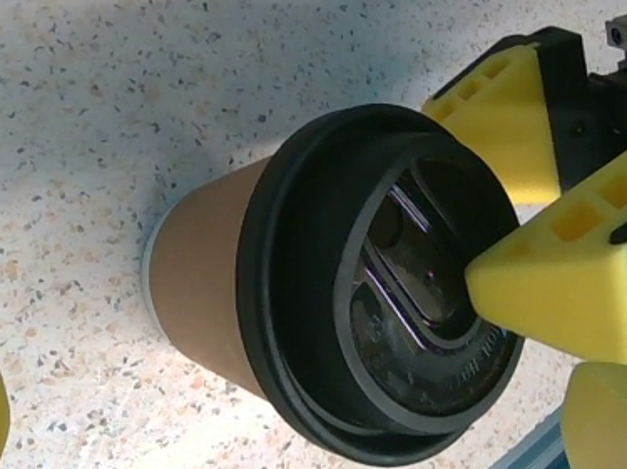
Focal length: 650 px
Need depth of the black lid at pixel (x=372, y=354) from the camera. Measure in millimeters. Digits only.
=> 144
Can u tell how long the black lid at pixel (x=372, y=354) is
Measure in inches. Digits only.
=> 3.4
